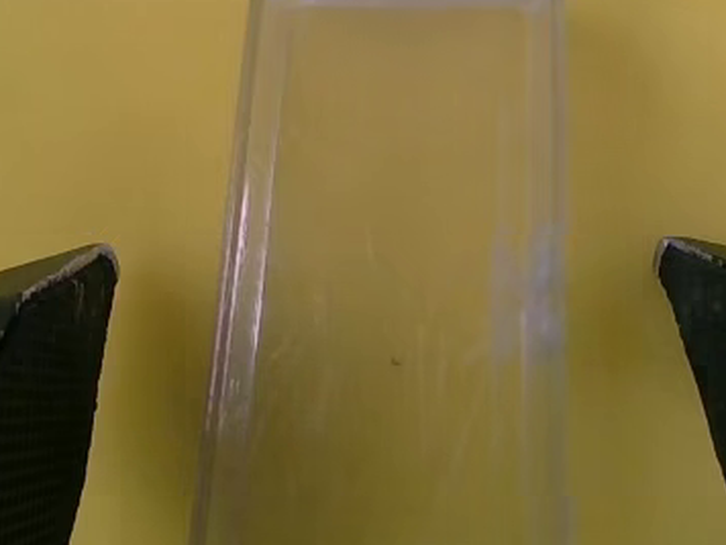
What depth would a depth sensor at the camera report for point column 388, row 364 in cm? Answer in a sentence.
The distance from the camera to point column 388, row 364 is 10.2cm.
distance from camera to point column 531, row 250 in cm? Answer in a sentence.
The z-distance from the camera to point column 531, row 250 is 10.4cm.
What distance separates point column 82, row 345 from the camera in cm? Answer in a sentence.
In camera coordinates, point column 82, row 345 has a depth of 8.5cm.
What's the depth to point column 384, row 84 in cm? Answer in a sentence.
From the viewpoint of this photo, point column 384, row 84 is 10.9cm away.
